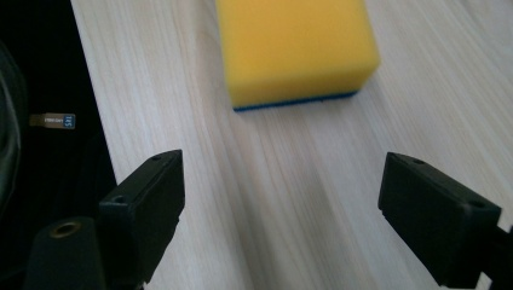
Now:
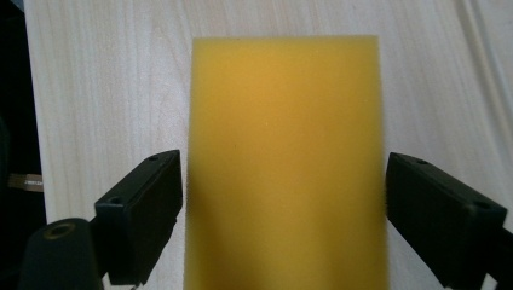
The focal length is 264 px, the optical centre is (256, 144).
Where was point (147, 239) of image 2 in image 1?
on the gripper
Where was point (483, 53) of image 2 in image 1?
out of view
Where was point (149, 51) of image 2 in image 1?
out of view
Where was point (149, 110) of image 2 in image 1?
out of view
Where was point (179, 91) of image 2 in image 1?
out of view
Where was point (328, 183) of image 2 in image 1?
out of view
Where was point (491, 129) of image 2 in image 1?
out of view
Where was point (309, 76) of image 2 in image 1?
out of view
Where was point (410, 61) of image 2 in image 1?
out of view
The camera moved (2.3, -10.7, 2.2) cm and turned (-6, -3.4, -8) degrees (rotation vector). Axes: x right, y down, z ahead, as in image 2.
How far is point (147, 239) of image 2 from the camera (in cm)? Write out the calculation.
Match in image 1: it moves with the camera, so can't triangulate
Depth ≈ 6.8 cm
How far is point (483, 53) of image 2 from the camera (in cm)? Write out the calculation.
Match in image 1: out of view, so can't triangulate
Depth ≈ 12.7 cm
